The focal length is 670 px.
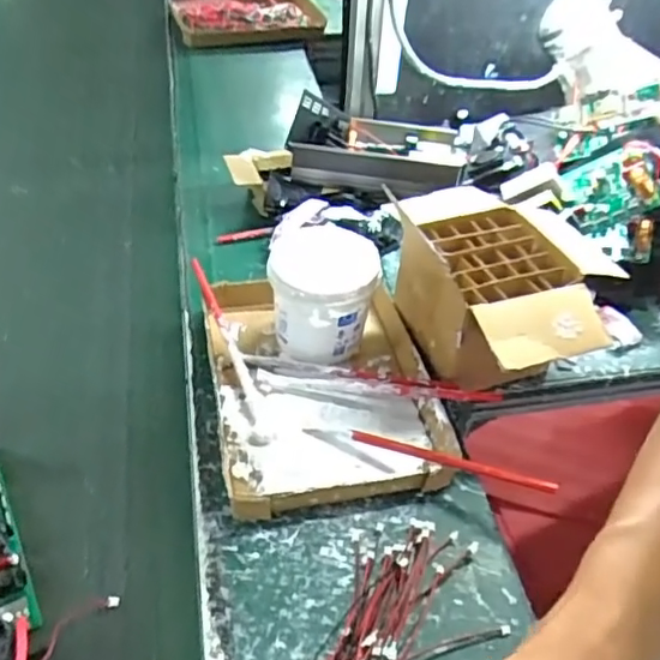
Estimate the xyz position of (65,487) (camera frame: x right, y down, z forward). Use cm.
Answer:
(-26.9, 16.0, 68.5)

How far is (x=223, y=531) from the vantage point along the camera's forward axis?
0.642 m

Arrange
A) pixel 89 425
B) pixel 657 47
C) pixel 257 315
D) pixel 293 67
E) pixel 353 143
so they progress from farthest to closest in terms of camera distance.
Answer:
pixel 293 67, pixel 657 47, pixel 353 143, pixel 257 315, pixel 89 425

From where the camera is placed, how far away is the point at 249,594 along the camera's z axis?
0.597 meters

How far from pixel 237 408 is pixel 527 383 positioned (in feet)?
1.118

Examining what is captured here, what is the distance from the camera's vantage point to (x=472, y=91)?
118.0 cm

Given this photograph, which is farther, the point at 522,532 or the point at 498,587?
the point at 522,532

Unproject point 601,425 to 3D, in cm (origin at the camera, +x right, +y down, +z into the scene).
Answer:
(51.3, 18.0, 127.5)

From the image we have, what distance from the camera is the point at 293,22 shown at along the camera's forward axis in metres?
1.915

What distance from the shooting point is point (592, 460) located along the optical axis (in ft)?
4.185

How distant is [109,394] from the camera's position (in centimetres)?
76.5

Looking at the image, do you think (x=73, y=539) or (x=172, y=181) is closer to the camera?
(x=73, y=539)

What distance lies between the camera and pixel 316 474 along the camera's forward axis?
2.261 feet

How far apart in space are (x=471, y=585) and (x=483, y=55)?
938 mm

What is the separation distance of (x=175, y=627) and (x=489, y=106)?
1018 mm

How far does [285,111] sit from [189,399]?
886 mm

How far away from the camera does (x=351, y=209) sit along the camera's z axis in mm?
964

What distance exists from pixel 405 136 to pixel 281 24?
40.47 inches

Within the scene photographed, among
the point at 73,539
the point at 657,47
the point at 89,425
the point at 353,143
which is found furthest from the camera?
the point at 657,47

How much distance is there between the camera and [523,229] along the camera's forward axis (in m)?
0.781

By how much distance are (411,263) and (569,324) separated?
21.0 cm

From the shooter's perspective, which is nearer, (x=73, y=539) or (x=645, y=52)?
(x=73, y=539)

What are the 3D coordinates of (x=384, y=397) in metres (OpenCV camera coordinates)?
(0.061, 0.076, 0.752)
